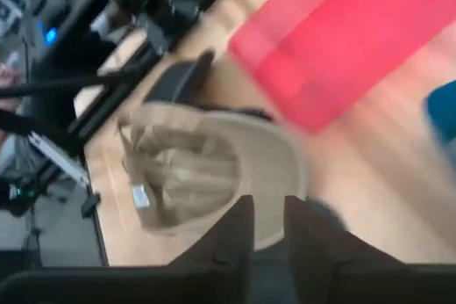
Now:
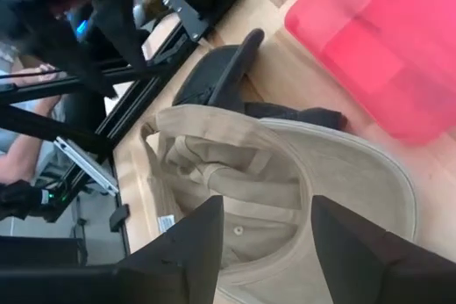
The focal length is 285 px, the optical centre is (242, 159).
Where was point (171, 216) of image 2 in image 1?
[142, 188]
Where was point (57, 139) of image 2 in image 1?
[31, 133]
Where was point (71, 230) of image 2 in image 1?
[24, 240]
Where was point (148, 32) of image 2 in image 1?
[114, 43]
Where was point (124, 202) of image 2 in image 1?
[95, 192]
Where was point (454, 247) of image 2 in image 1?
[332, 196]
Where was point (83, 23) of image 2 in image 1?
[53, 30]
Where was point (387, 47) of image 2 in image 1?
[298, 66]
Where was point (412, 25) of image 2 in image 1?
[314, 52]
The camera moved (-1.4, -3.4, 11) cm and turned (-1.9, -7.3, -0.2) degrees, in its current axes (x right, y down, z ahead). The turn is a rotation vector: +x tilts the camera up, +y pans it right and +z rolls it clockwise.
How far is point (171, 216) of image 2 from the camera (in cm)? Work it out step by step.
In image 1: (142, 188)
Lens distortion: small
Corrected for the turn = (142, 188) rotated by (1.9, 7.3, 0.2) degrees = (181, 177)
Shift in y = 177 − 216 = -39 px
Pixels from centre = 177 − 159 = 18 px
Depth = (focal length × move down − pixels from centre × move ahead) ÷ shift = (285 × (-3.4) − 18 × 11) ÷ (-39) = (-969 − 198) ÷ (-39) = -1167 ÷ (-39) = 29.9 cm
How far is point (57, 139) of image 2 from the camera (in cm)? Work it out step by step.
In image 1: (31, 133)
Lens distortion: small
Corrected for the turn = (31, 133) rotated by (1.9, 7.3, 0.2) degrees = (82, 125)
Shift in x = 82 − 57 = 25 px
Pixels from centre = 82 − 242 = -160 px
Depth = (focal length × move right − pixels from centre × move ahead) ÷ shift = (285 × (-1.4) − (-160) × 11) ÷ 25 = (-399 − (-1760)) ÷ 25 = 1361 ÷ 25 = 54.4 cm
